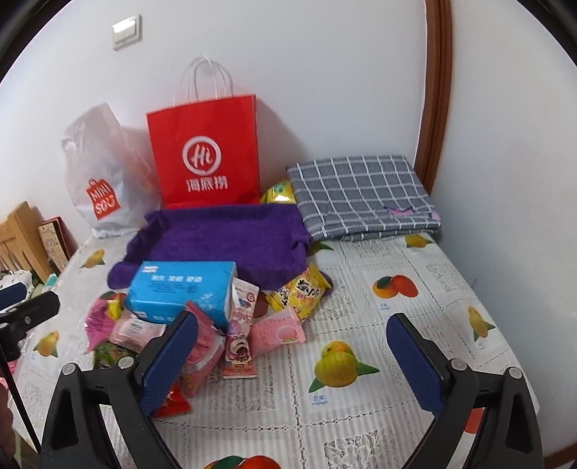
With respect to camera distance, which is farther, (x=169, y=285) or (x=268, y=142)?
(x=268, y=142)

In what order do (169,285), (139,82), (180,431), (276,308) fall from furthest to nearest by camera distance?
(139,82) → (276,308) → (169,285) → (180,431)

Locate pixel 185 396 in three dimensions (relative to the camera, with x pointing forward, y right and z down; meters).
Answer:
(0.196, -0.118, 0.178)

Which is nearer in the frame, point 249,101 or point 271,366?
point 271,366

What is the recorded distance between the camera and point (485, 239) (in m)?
0.403

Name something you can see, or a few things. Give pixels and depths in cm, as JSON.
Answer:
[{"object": "peach packet", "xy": [276, 333], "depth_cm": 26.1}, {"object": "yellow packet", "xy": [298, 293], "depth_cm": 29.3}]

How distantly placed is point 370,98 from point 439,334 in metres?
0.549

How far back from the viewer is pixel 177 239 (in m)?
0.458

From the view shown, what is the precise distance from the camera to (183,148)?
0.428m

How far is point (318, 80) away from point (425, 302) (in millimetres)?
524

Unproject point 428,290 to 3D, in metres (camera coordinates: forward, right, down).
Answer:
(0.332, 0.235, 0.091)

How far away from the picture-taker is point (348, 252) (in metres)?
0.422

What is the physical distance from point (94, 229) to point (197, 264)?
41.9 cm

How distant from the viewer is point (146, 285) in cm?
27.2

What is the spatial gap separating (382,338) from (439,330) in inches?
3.74

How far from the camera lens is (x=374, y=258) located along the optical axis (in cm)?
40.7

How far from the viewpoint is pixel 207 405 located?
0.640ft

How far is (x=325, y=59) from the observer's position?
17.18 inches
